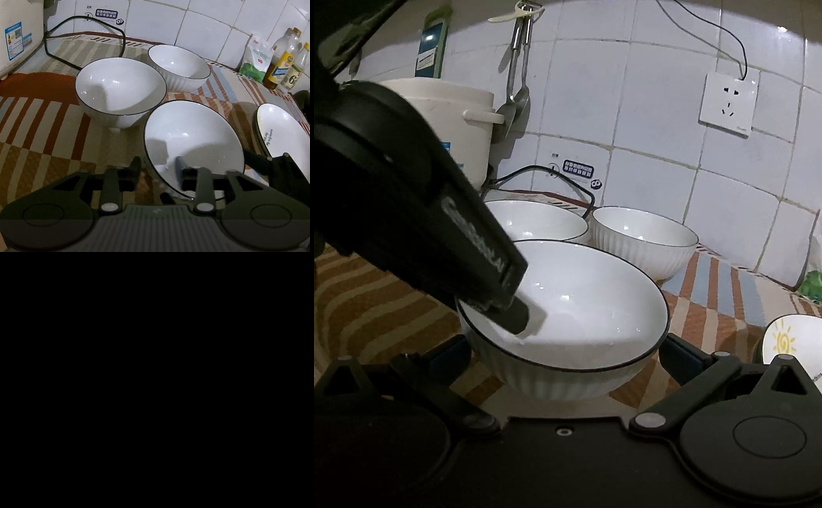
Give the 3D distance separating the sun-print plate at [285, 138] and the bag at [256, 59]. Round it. From the sun-print plate at [285, 138] to the bag at [256, 59] it is 29 cm.
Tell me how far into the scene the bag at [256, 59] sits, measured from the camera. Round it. From the look of it, the bag at [256, 59] is 42 cm from the camera.
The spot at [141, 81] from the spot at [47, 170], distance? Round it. The actual distance between the spot at [141, 81] and the spot at [47, 170] is close to 18 cm.
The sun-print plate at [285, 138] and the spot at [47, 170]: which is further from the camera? As for the sun-print plate at [285, 138] and the spot at [47, 170], the farther away is the sun-print plate at [285, 138].
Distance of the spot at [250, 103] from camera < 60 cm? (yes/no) Yes.
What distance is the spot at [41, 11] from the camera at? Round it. The spot at [41, 11] is at a depth of 24 cm.
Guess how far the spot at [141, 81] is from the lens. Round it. The spot at [141, 81] is at a depth of 23 cm.
